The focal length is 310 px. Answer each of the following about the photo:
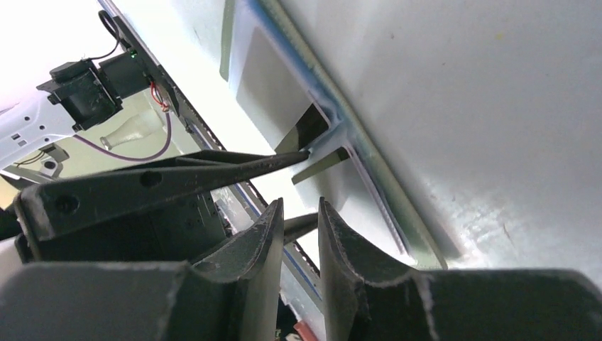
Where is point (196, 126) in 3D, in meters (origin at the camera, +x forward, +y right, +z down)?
(0.468, -0.164, -0.068)

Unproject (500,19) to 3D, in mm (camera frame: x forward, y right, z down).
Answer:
(66, 43, -33)

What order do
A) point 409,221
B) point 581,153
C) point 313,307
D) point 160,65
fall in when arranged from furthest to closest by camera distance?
point 313,307, point 160,65, point 409,221, point 581,153

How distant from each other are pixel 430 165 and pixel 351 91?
4.2 cm

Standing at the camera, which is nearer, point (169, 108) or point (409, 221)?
point (409, 221)

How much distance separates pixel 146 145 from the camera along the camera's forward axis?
975 mm

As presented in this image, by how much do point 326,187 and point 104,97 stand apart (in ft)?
1.481

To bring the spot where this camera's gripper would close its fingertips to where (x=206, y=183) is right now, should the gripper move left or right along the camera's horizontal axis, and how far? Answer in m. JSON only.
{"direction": "left", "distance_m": 0.045}

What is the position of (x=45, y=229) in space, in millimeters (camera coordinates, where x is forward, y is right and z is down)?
(117, -100, 23)

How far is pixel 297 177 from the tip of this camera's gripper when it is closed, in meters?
0.060

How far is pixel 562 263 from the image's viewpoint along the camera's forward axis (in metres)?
0.086

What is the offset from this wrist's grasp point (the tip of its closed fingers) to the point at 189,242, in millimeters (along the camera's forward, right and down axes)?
(33, -66, 26)

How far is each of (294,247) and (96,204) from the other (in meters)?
0.257

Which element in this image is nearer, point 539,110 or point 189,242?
point 539,110

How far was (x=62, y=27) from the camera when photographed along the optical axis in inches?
26.38

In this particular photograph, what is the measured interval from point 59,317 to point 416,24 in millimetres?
94

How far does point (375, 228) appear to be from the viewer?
0.155 m

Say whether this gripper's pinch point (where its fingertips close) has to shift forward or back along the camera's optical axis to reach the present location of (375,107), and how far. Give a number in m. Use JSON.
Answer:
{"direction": "back", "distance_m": 0.034}

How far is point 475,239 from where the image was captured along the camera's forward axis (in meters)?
0.110

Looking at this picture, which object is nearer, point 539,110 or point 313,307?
point 539,110

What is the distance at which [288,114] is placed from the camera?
0.162 metres

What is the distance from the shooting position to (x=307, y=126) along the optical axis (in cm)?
15.1

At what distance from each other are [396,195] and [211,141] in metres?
0.348

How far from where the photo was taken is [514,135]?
0.078m

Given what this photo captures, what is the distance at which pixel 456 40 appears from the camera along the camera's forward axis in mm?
77

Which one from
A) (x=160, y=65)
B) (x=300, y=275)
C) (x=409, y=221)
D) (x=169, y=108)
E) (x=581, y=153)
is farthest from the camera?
(x=169, y=108)

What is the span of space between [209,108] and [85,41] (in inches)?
24.13
